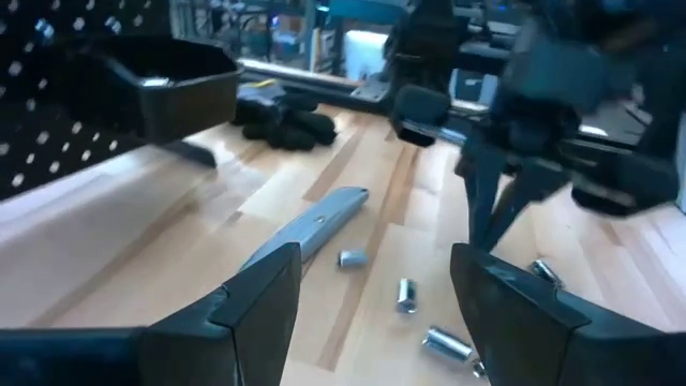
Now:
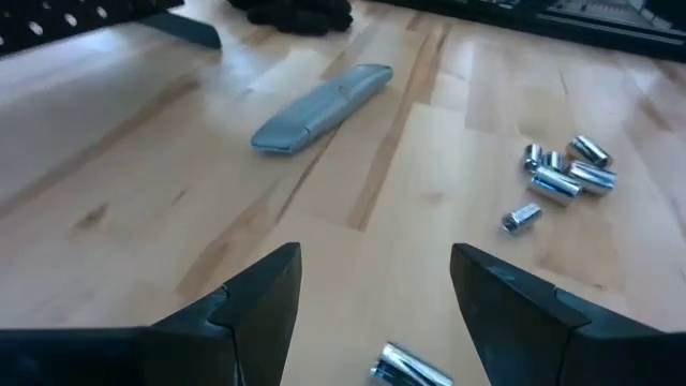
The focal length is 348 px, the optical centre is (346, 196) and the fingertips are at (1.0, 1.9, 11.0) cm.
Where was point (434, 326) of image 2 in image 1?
out of view
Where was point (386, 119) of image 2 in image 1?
[361, 243]
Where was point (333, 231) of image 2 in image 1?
[305, 372]
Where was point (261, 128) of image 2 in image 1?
[249, 258]
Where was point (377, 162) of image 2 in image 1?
[349, 297]
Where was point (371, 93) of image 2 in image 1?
[349, 216]
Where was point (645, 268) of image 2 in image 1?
out of view
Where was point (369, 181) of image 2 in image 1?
[340, 318]
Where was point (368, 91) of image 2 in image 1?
[346, 215]
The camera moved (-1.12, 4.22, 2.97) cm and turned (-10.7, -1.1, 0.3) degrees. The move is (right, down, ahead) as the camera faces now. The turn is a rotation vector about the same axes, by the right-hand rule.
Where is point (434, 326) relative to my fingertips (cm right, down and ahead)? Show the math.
Same point in image 1: out of view, so can't triangulate
Depth ≈ 14.5 cm
Right of the camera = (x - centre x) · depth / focal length = (434 - 346) · 14.5 / 348 = 3.7 cm
Down from the camera = (y - centre y) · depth / focal length = (326 - 196) · 14.5 / 348 = 5.4 cm
Offset = (right, down, depth) - fingertips = (3.7, 5.4, 14.5) - (1.0, 1.9, 11.0) = (2.7, 3.5, 3.5) cm
Between the fingers? no
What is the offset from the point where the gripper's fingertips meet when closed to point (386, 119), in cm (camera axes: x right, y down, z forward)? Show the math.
Same point in image 1: (361, 243)
Lens distortion: small
Without the rotation = (361, 243) rotated by (10.7, 1.1, -0.3) degrees = (368, 178)
Shift in y = 178 - 119 = 59 px
Pixels from centre = 178 - 196 = -18 px
Depth = (focal length · move down - pixels from centre · move ahead) / shift = (348 · 4.22 - (-18) · 2.97) / 59 = (1468.56 - (-53.46)) / 59 = 1522.02 / 59 = 25.8 cm
Right of the camera = (x - centre x) · depth / focal length = (386 - 346) · 25.8 / 348 = 3.0 cm
Down from the camera = (y - centre y) · depth / focal length = (119 - 196) · 25.8 / 348 = -5.7 cm
Offset = (right, down, depth) - fingertips = (3.0, -5.7, 25.8) - (1.0, 1.9, 11.0) = (2.0, -7.6, 14.8) cm
Between the fingers? no
